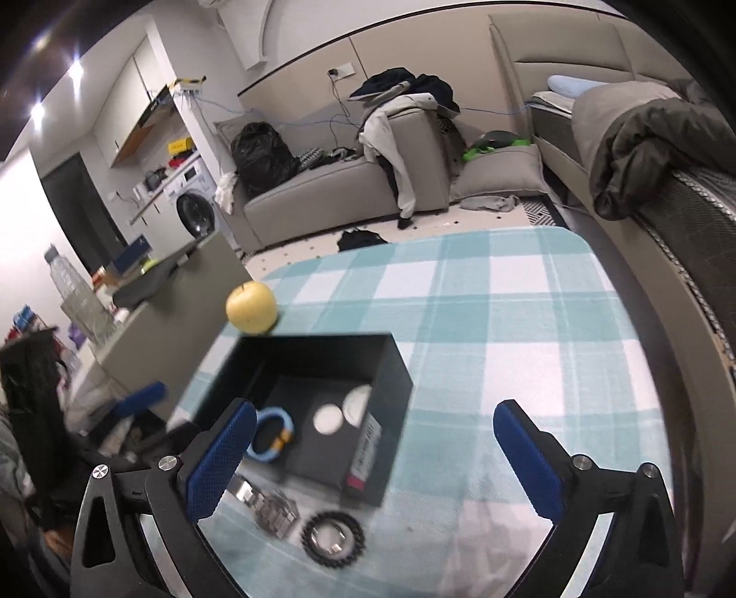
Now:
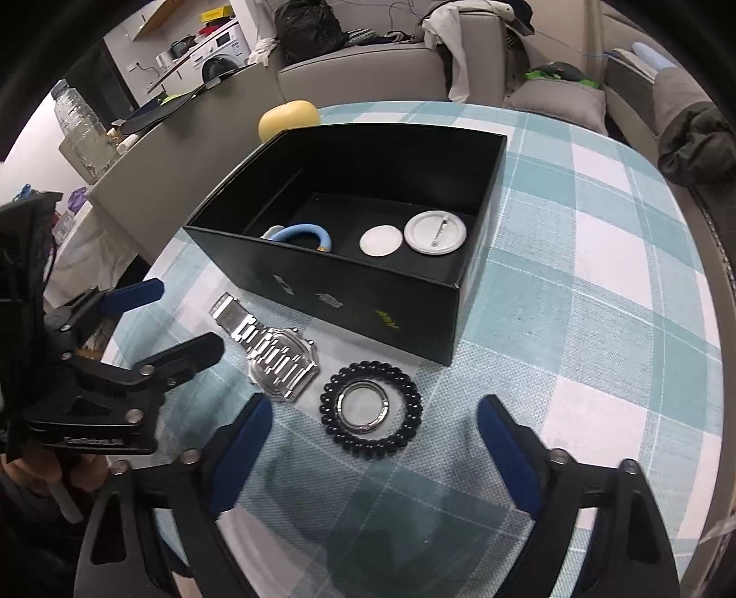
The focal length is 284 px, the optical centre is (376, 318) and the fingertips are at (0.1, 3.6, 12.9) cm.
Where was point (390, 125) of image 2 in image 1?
[311, 337]
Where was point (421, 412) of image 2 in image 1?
[364, 540]
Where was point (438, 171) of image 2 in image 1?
[356, 362]
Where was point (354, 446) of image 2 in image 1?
[327, 563]
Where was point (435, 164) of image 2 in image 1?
[351, 358]
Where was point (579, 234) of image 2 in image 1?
[488, 369]
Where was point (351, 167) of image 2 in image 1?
[297, 361]
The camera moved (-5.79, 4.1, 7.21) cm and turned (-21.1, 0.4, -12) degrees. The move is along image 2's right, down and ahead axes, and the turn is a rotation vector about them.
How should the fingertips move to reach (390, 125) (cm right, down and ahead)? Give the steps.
Match in image 1: (311, 337)
Lens distortion: too large to triangulate
Depth by eye ≈ 15.1 cm
Right of the camera ≈ 0.9 cm
Down from the camera ≈ -12.4 cm
Offset = (right, down, depth) - fingertips = (0.9, -12.4, 15.1) - (0.1, 3.6, 12.9) = (0.8, -16.0, 2.2) cm
If I closed now, would that point be between the fingertips? no
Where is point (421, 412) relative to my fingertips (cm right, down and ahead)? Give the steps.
Match in image 1: (364, 540)
Lens distortion: too large to triangulate
Depth by eye ≈ 13.1 cm
Right of the camera ≈ 2.2 cm
Down from the camera ≈ 4.6 cm
Offset = (right, down, depth) - fingertips = (2.2, 4.6, 13.1) - (0.1, 3.6, 12.9) = (2.1, 1.0, 0.2) cm
If I closed now, would that point be between the fingertips? maybe
